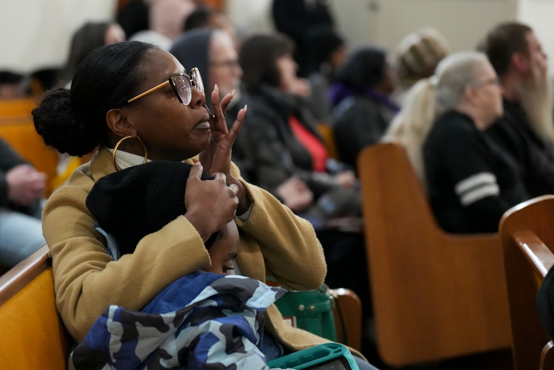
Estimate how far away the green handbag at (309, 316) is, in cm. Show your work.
Endpoints: (274, 304), (333, 304)
Physical size ≈ 15.5 cm
Apparent size = 333 - 274 = 59 px
Focal length ≈ 1220 px
Depth = focal length · physical size / apparent size = 1220 · 15.5 / 59 = 320.5 cm
